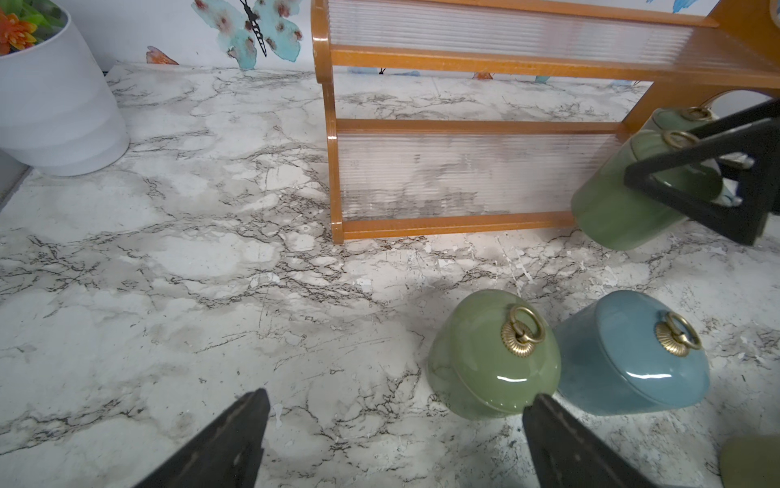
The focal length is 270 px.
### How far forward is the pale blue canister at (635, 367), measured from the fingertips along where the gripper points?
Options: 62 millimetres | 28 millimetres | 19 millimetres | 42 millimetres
62 millimetres

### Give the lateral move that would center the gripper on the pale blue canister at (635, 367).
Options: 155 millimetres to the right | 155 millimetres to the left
155 millimetres to the right

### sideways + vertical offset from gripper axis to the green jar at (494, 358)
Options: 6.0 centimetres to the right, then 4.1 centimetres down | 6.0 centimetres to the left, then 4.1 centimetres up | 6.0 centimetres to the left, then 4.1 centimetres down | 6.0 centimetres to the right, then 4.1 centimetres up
6.0 centimetres to the right, then 4.1 centimetres down

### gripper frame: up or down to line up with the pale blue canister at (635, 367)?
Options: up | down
down

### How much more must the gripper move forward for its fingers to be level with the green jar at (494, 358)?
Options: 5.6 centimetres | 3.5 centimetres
5.6 centimetres

